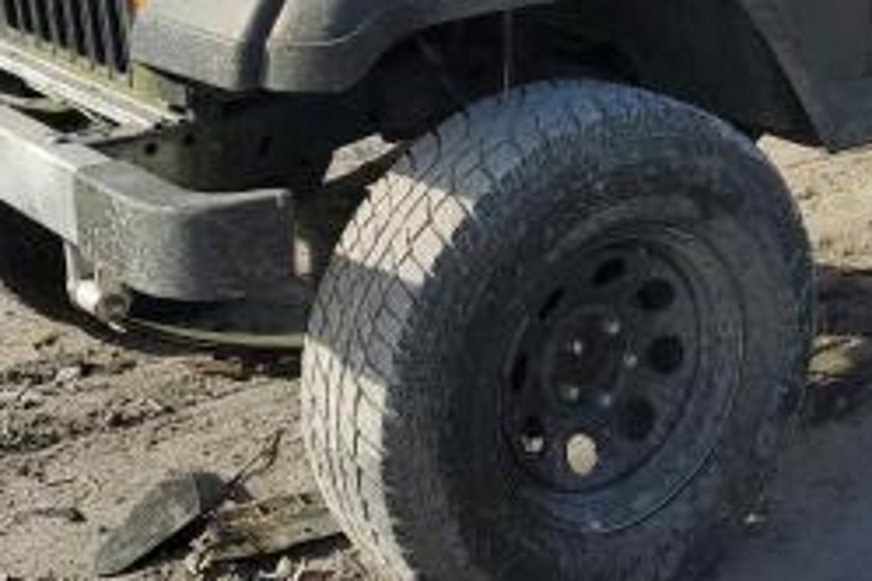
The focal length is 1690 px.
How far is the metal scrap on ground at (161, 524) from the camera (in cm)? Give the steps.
Opposite edges: (96, 571), (219, 475)
Actual span ≈ 30.1 cm
Span in the image = √((219 - 96)² + (571 - 475)²) = 156 px
Distance = focal length · actual span / span in the image = 1690 · 30.1 / 156 = 326.1 cm
